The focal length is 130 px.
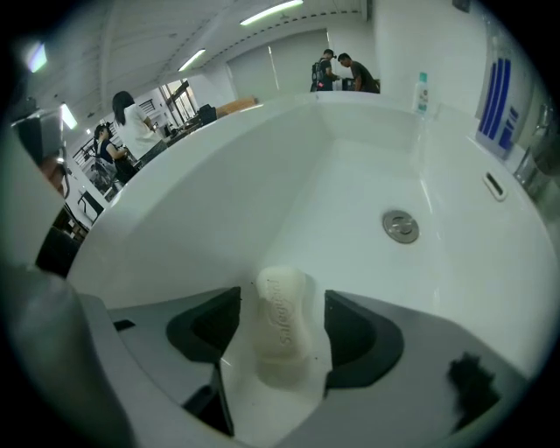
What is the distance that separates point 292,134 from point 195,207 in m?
0.22

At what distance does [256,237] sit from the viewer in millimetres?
176

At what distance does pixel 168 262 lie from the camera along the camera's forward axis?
0.10 m

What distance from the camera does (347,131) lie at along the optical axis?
305 millimetres

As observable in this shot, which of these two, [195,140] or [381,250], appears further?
[381,250]

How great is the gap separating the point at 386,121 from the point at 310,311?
1.500 feet

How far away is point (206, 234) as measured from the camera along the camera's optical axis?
125mm

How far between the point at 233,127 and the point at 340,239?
216 millimetres

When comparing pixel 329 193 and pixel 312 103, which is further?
pixel 312 103

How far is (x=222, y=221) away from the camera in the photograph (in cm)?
13.9

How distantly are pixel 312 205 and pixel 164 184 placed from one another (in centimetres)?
20.7

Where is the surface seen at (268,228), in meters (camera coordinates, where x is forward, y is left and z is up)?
(0.189, 0.020, -0.005)

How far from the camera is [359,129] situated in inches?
11.27

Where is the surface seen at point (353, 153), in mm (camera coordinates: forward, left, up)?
(291, -183, 185)

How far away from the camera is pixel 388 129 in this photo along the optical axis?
248mm

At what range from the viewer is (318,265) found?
166mm

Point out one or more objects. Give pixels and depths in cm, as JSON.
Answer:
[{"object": "sink", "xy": [350, 174], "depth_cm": 25.1}]

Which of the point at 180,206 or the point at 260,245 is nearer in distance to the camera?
the point at 180,206
